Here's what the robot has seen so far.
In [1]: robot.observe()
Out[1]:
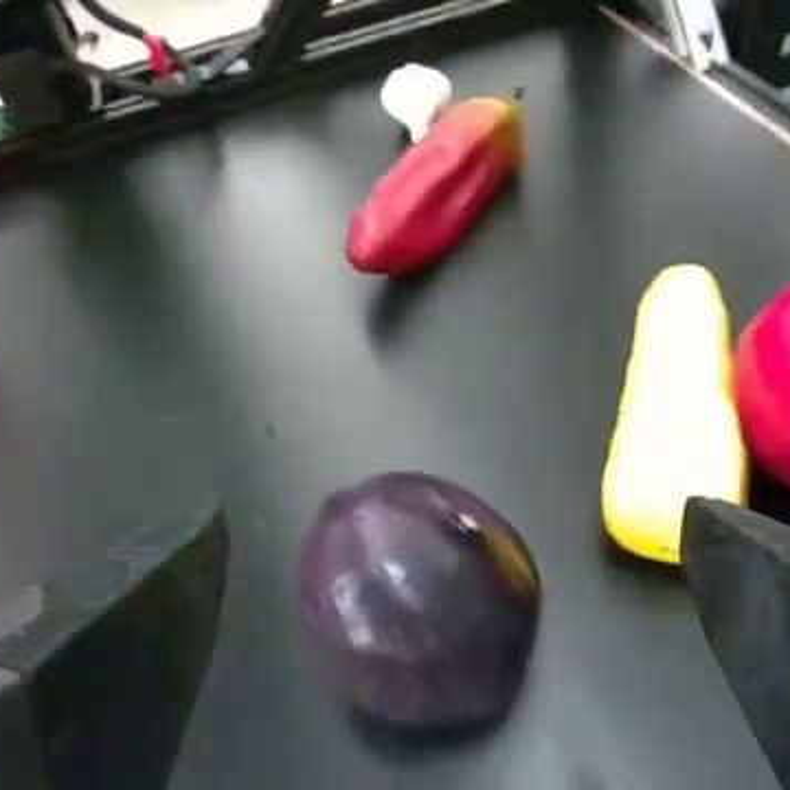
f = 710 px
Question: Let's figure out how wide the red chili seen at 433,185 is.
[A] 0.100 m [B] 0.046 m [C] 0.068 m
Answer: [B]

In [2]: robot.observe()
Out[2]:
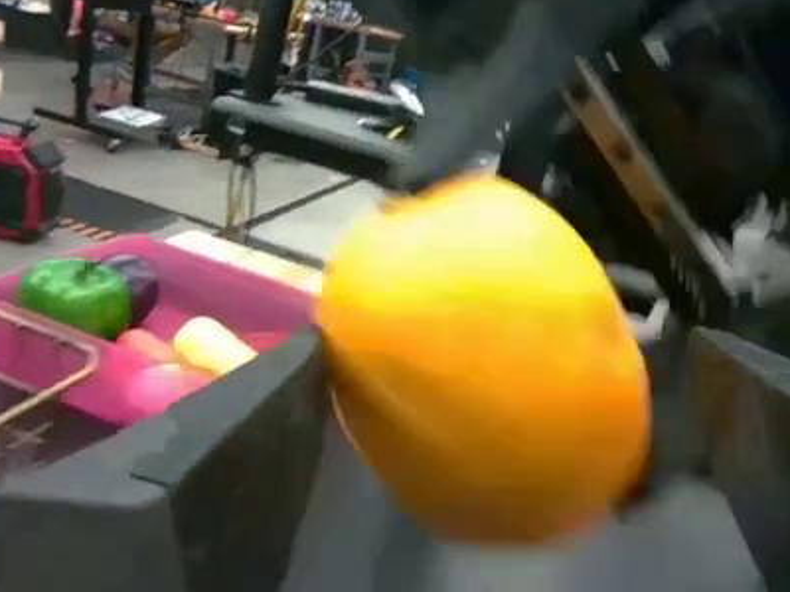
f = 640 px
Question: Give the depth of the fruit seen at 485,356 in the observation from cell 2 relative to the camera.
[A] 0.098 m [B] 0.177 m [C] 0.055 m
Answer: [A]

